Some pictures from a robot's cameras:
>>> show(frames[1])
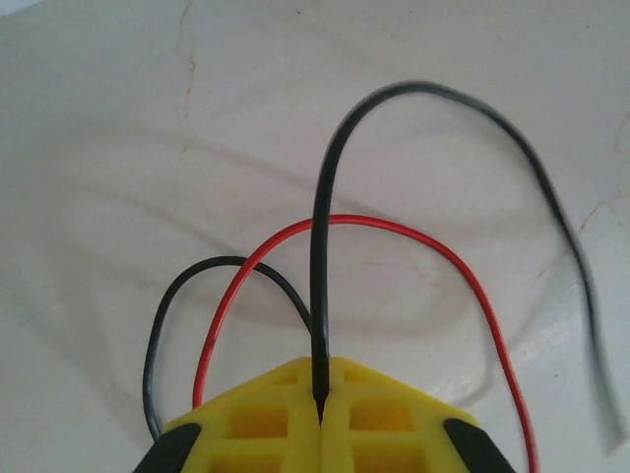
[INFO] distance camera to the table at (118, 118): 14.1 centimetres.
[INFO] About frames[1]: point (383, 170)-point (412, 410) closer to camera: Point (412, 410).
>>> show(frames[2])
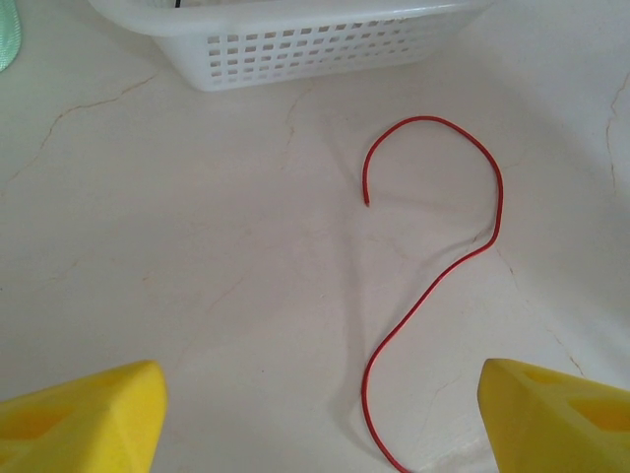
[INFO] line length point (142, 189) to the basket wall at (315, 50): 14.3 centimetres.
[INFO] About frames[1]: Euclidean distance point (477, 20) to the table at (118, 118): 13.5 centimetres.
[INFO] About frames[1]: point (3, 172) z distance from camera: 14.2 centimetres.
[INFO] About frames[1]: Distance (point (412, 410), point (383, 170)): 9.1 centimetres.
